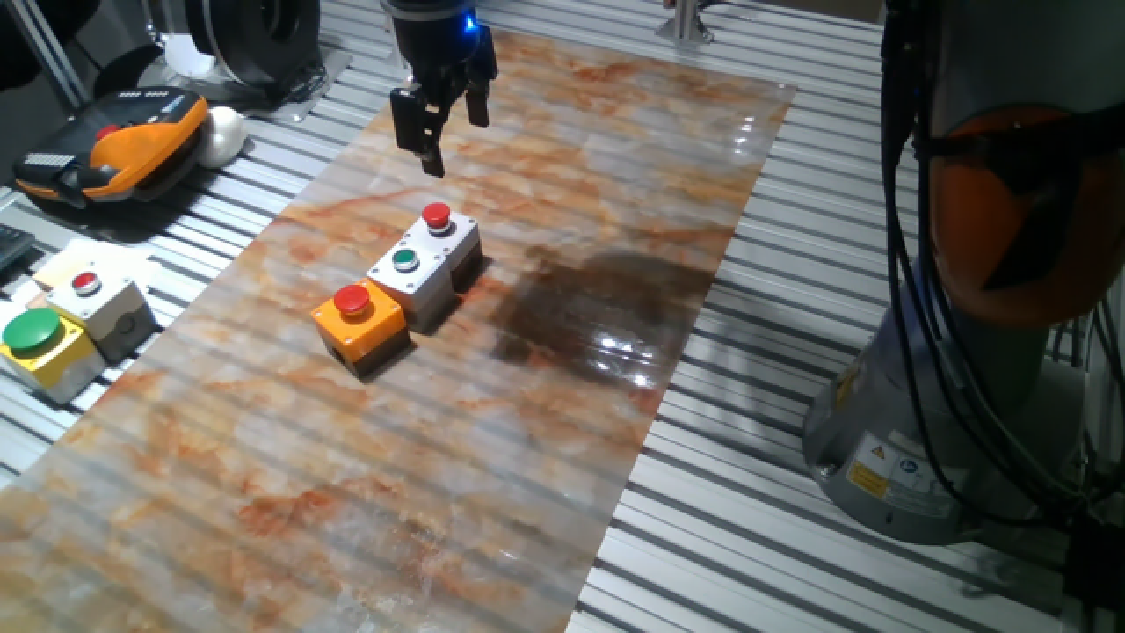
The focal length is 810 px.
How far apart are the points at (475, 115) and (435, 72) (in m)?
0.120
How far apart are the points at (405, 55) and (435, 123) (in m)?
0.066
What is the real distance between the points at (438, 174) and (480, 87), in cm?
9.7
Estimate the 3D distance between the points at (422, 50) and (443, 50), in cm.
1.9
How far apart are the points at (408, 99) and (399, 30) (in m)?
0.059
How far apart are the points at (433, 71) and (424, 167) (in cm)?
9.8
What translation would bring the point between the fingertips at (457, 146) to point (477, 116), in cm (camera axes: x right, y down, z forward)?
1.8, -3.5, 1.8
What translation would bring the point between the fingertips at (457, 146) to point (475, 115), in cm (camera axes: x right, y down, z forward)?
1.6, -3.7, 1.7
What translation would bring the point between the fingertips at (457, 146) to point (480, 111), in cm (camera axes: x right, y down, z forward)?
2.2, -3.9, 1.0
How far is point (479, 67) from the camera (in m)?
0.831
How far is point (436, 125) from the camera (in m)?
0.760
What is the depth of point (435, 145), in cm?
76.7
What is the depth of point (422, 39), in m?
0.703
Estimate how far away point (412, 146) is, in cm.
75.1
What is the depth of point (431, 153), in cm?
77.7
